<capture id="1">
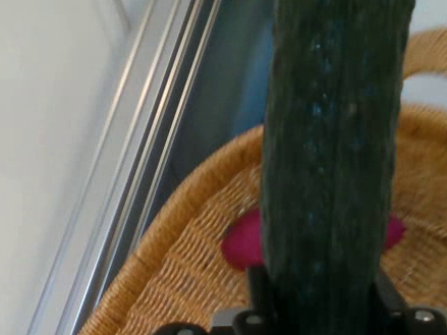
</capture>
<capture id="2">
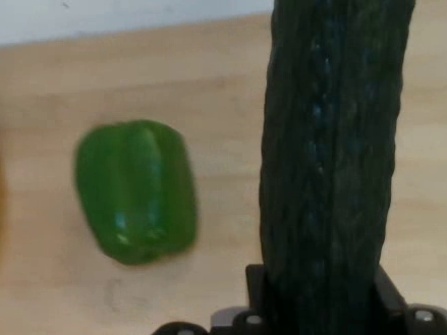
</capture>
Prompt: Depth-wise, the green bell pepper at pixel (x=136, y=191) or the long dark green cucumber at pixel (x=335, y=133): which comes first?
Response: long dark green cucumber

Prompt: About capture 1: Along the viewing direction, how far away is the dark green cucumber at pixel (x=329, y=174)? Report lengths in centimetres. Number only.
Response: 14.6

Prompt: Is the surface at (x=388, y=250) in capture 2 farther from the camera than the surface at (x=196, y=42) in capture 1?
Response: no

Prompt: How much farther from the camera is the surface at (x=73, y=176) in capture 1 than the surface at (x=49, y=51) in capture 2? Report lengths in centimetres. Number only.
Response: 8.0

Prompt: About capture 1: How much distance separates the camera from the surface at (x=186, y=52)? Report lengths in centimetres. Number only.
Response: 57.8

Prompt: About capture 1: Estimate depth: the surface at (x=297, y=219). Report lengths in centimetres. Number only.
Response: 15.1

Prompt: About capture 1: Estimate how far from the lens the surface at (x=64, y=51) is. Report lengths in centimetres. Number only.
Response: 55.3

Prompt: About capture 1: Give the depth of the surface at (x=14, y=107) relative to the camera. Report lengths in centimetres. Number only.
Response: 50.9

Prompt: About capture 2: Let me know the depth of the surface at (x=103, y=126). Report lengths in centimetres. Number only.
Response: 38.2

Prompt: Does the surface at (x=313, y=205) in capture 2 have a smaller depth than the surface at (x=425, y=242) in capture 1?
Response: yes

